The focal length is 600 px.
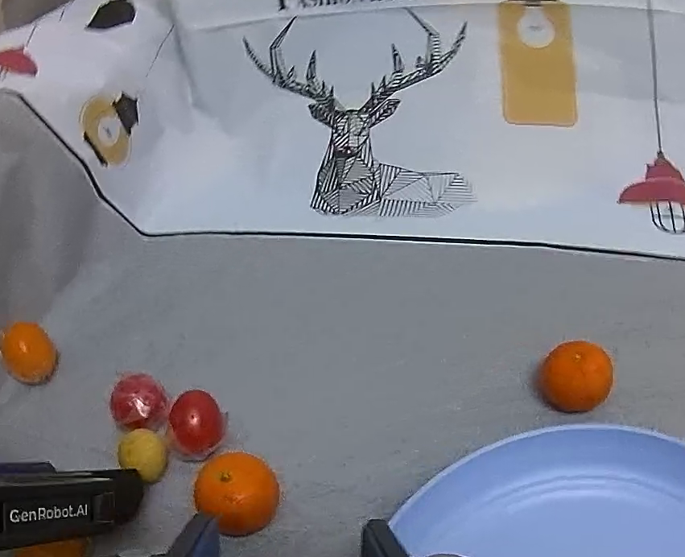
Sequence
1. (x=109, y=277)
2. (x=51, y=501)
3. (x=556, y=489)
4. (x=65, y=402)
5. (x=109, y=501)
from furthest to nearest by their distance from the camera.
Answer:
(x=109, y=277) → (x=65, y=402) → (x=556, y=489) → (x=109, y=501) → (x=51, y=501)

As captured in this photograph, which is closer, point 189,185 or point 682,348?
point 682,348

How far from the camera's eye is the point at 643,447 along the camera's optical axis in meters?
0.234

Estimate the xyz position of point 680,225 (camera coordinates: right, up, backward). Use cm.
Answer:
(24.6, 4.8, -39.1)

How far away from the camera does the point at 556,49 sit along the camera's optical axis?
0.449 m

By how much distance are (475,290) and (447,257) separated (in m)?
0.039

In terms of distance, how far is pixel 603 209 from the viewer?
0.415 meters

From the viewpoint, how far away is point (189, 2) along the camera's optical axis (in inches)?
20.20

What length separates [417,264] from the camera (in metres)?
0.396

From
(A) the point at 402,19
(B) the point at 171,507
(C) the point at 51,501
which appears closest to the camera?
(C) the point at 51,501

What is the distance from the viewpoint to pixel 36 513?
0.165 m

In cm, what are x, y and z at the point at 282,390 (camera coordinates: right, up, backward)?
(-3.3, -6.1, -32.1)

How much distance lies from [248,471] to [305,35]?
0.398m

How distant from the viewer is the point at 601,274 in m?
0.367

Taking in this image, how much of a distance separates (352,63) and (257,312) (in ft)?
0.835

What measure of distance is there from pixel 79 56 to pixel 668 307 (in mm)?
487

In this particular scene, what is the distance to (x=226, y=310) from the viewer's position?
38.3 cm

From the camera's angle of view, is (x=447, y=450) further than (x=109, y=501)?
Yes

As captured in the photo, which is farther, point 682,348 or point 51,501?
point 682,348

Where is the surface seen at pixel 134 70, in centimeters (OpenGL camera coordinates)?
(-17.8, 19.2, -49.5)

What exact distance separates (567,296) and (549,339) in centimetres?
4.2

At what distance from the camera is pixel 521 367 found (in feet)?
1.028

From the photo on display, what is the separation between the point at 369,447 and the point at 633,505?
12.9 cm
